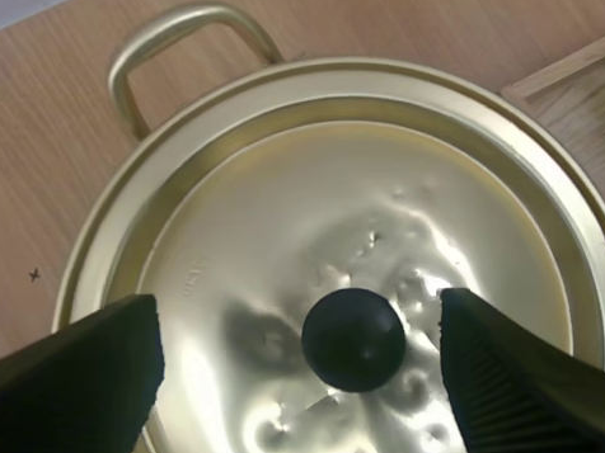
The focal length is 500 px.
Operator: What's the minimum gripper opening that fits around the knob located at 351,339?
Robot: Measured across, the knob located at 351,339 comes to 2.5 cm.
